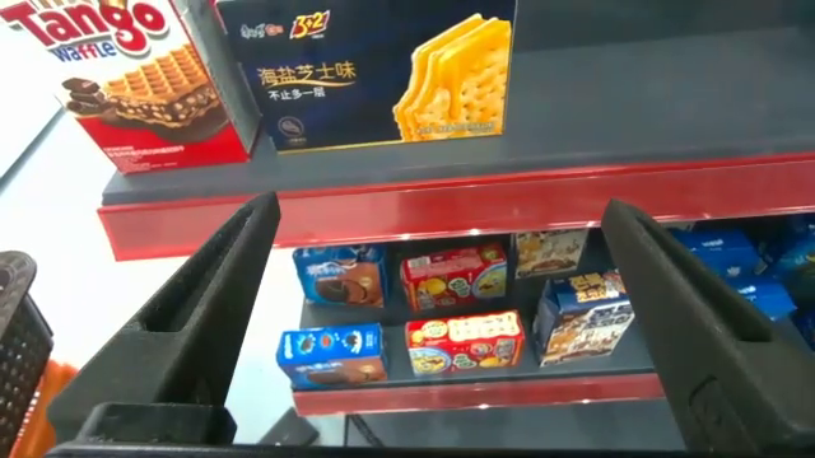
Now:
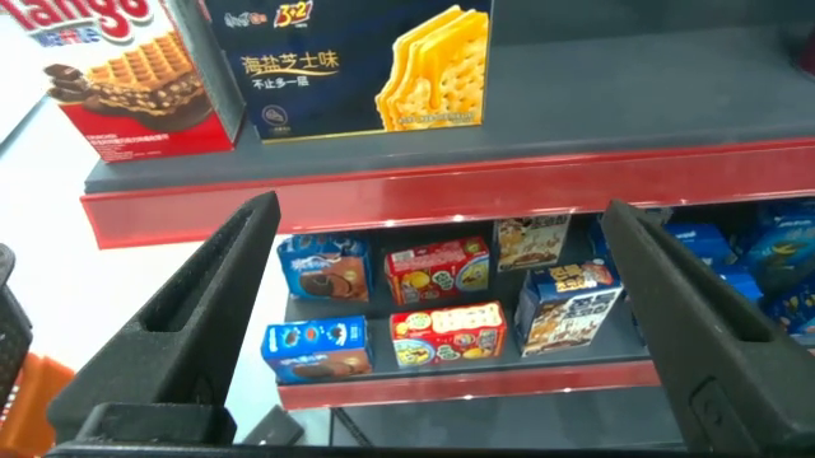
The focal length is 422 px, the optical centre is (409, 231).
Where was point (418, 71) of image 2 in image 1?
[437, 81]
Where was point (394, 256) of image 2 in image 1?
[410, 262]
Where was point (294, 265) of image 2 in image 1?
[310, 270]
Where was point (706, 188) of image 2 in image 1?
[740, 201]
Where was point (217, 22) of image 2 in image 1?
[232, 34]
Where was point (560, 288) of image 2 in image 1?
[581, 298]
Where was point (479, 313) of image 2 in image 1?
[496, 322]
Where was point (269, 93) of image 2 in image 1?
[285, 104]
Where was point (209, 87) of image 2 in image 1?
[225, 99]
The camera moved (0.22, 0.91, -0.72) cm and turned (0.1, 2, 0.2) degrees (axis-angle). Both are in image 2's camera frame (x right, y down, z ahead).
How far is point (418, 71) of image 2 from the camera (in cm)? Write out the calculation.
In image 1: (437, 81)
Lens distortion: small
Without the rotation = (437, 81) rotated by (-0.1, -2, -0.2) degrees = (422, 82)
Shift in y = 82 - 71 = 11 px
Pixels from centre = 82 - 231 = -149 px
Depth = (focal length × move down - pixels from centre × move ahead) / shift = (422 × 0.91 - (-149) × (-0.72)) / 11 = (384.02 - 107.28) / 11 = 276.74 / 11 = 25.2 cm
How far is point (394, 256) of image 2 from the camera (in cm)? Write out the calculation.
In image 1: (410, 262)
Lens distortion: small
Without the rotation = (410, 262) rotated by (-0.1, -2, -0.2) degrees = (395, 263)
Shift in y = 263 - 256 = 7 px, too small to triangulate
Depth by eye ≈ 57.5 cm
